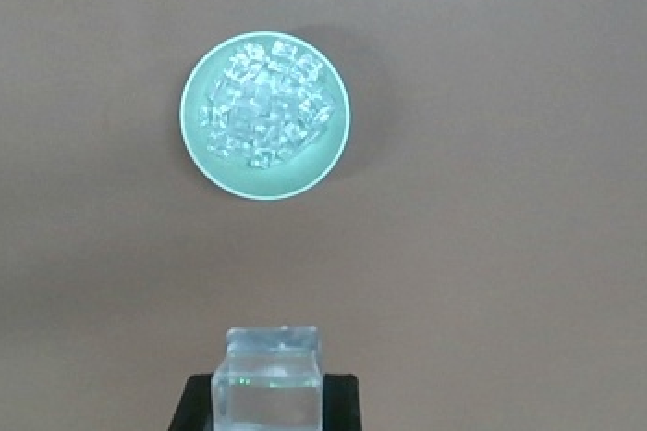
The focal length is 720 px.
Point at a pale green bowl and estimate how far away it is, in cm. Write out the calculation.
Pixel: (280, 182)
Endpoints: (180, 115), (348, 115)
Span in pixels = 348 − 180 = 168 px
Real span ≈ 13.5 cm
Depth = focal length × real span ÷ span in pixels = 720 × 13.5 ÷ 168 = 57.9 cm
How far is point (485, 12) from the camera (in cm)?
60.0
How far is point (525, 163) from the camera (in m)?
0.625
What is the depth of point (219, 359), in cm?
65.1
